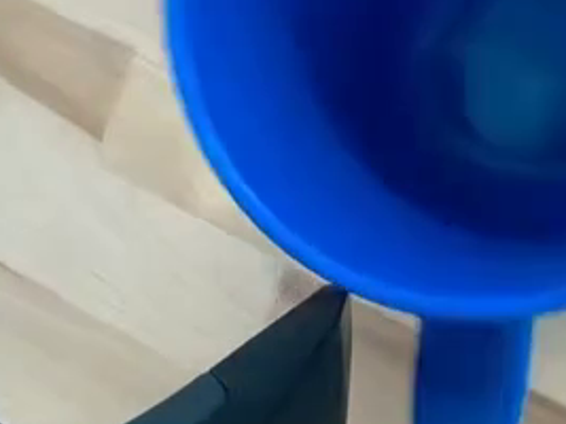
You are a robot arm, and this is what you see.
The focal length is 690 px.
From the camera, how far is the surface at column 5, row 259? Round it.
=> 24 cm.
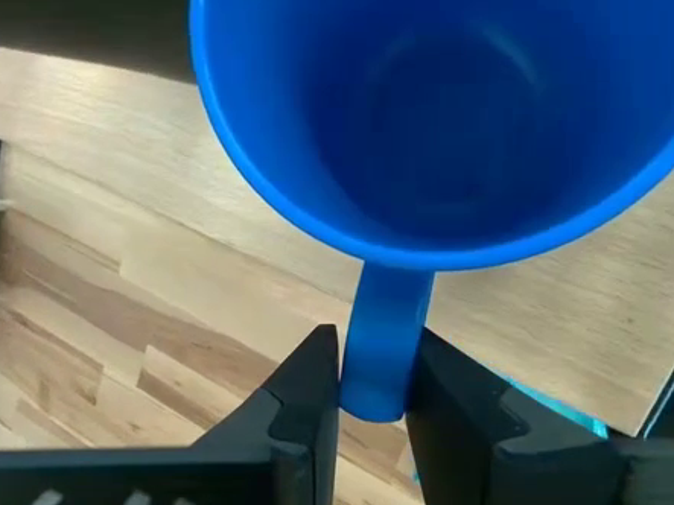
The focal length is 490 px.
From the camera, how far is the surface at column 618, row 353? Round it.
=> 16 cm.
